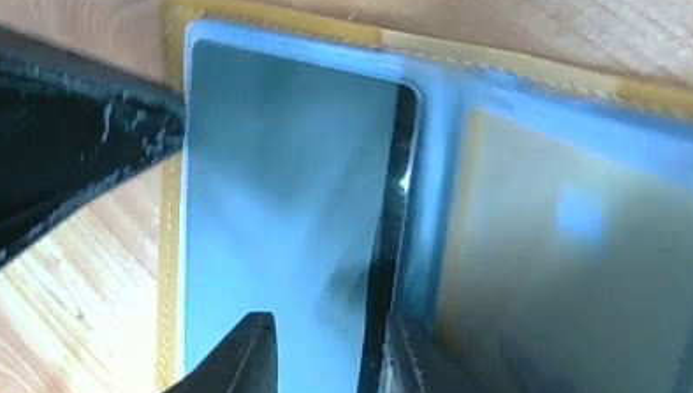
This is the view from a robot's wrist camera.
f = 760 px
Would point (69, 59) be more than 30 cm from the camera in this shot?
no

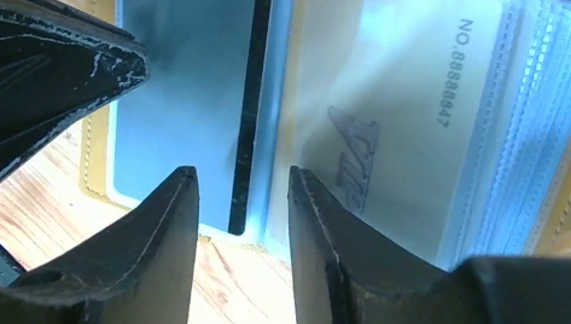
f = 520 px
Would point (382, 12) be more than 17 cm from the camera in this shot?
no

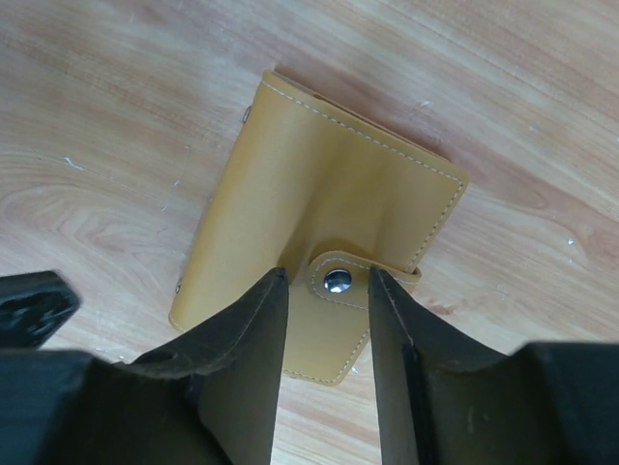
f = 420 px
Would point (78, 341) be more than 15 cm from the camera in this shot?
yes

